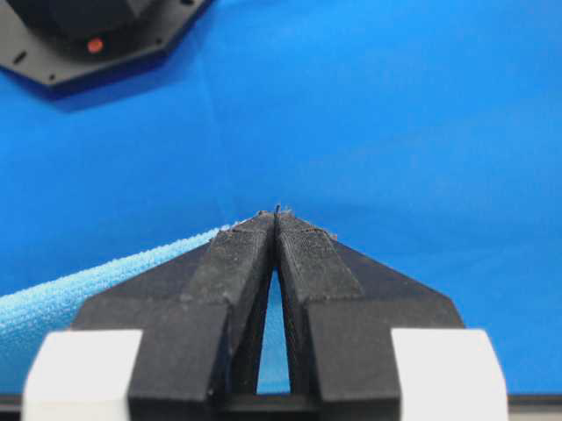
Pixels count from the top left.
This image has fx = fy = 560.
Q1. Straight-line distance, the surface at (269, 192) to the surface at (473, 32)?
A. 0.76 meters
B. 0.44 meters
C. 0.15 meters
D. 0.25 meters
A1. C

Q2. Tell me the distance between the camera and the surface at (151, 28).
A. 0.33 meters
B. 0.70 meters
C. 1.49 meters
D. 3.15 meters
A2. A

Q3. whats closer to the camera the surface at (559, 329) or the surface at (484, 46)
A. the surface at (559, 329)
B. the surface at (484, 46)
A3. A

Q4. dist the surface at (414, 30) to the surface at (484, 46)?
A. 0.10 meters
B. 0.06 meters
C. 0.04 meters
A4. C

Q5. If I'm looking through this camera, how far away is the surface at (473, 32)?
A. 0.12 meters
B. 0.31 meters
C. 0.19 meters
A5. B

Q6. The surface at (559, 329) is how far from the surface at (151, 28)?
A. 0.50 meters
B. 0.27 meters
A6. B

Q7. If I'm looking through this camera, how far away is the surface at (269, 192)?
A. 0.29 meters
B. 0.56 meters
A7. A

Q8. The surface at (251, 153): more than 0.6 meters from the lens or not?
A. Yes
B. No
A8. B

